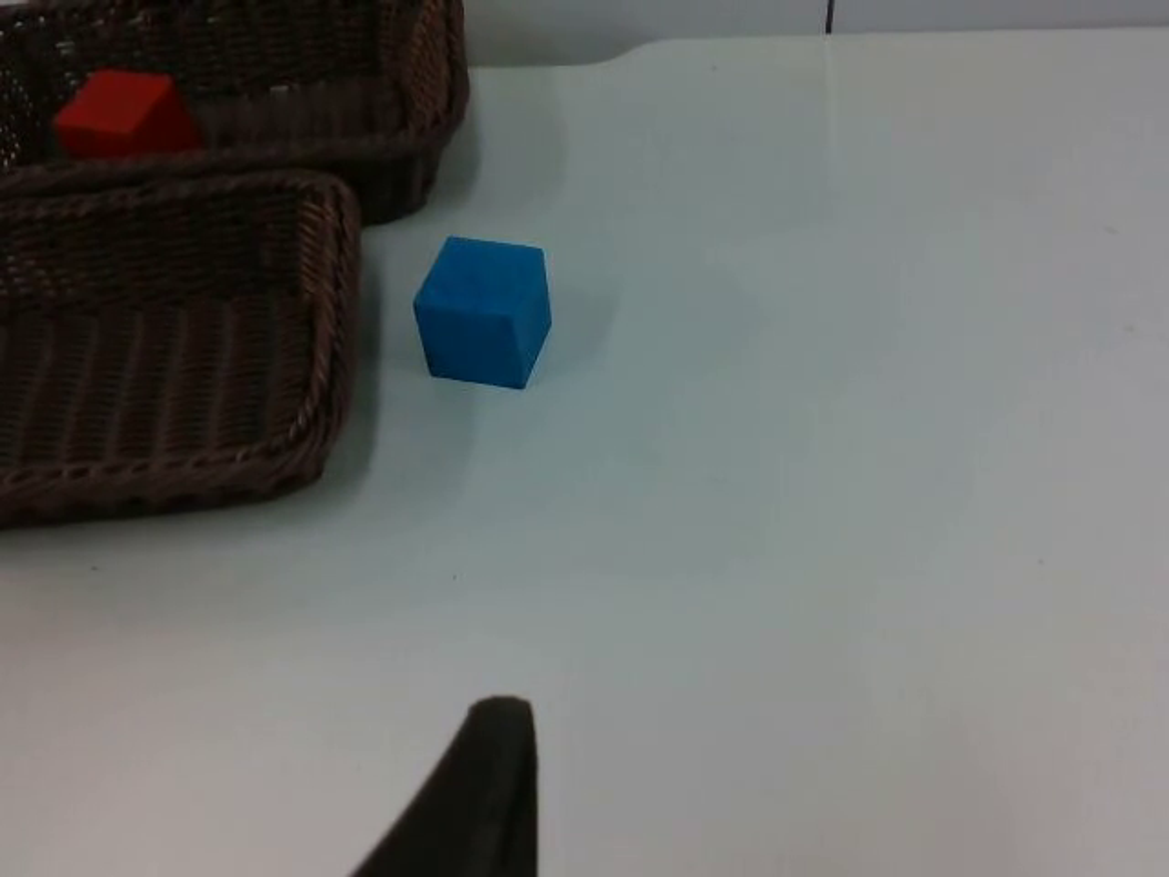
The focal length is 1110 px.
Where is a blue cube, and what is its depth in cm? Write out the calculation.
Location: (484, 311)
Opposite edges: (472, 383), (492, 242)
Size in pixels = √((492 - 472)² + (383 - 242)²) = 142 px
True size ≈ 6.8 cm
Depth = focal length × true size / size in pixels = 1110 × 6.8 / 142 = 53.2 cm
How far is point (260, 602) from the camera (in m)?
0.470
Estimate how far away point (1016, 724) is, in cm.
41.1
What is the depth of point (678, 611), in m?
0.452
